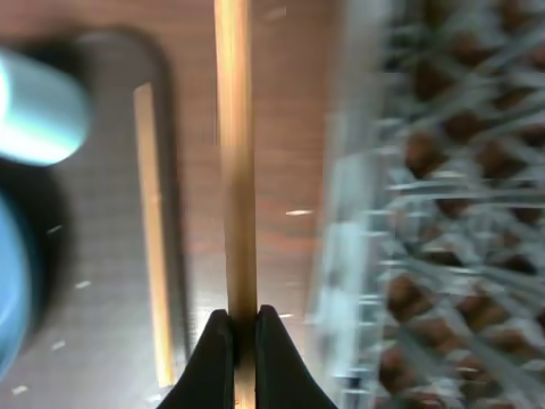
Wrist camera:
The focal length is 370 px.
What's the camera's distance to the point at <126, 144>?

approx. 291 millimeters

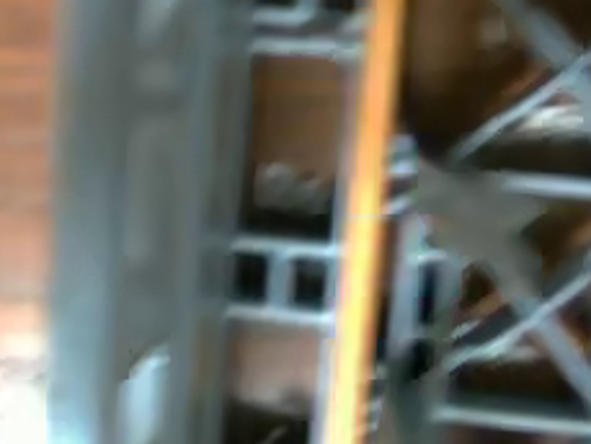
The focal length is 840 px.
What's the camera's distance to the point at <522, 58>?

approx. 198 millimeters

